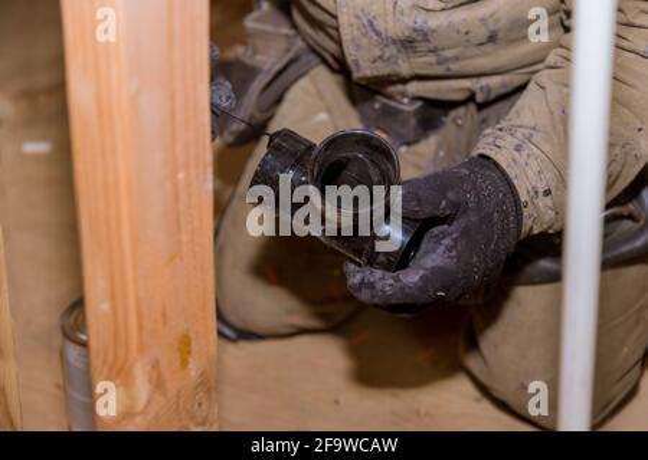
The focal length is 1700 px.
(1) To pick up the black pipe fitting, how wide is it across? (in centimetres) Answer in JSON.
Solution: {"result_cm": 7.7}
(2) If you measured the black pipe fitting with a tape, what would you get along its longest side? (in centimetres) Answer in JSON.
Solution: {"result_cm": 12.0}
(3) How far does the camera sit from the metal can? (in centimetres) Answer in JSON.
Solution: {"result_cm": 129.0}
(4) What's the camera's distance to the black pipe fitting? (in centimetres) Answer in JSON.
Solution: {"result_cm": 113.0}
